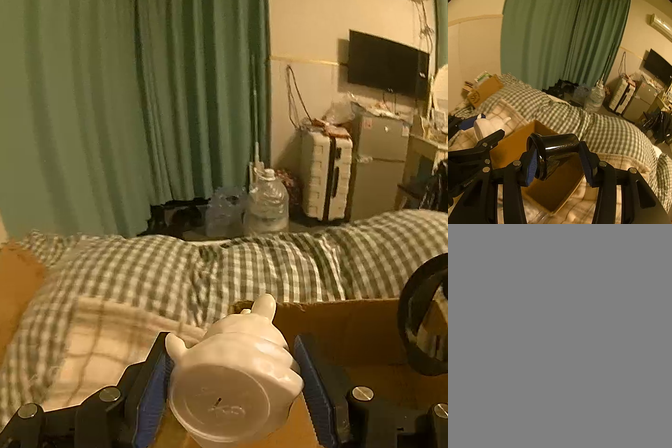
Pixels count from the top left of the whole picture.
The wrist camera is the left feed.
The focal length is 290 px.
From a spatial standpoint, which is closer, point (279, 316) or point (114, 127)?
point (279, 316)

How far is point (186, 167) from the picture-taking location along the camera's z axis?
224.8cm

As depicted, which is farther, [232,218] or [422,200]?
[232,218]

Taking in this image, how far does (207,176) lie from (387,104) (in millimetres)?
1572

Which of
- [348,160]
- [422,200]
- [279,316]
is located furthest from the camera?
[348,160]

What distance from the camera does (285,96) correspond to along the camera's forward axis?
1961 mm

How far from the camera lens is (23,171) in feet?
2.500

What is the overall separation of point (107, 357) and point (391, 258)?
0.399m

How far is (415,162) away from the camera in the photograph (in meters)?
1.831

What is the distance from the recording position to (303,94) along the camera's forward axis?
6.366ft

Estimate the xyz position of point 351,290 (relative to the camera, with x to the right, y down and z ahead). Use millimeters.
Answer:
(185, 92, 381)

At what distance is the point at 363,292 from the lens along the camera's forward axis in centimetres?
36.6

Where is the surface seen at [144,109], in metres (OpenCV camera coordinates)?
(-0.585, -0.863, 1.969)

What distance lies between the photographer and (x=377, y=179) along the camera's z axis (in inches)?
70.44

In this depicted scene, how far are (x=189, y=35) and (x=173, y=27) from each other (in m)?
0.144

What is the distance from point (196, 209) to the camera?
7.271 ft

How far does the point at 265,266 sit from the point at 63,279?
0.297 m
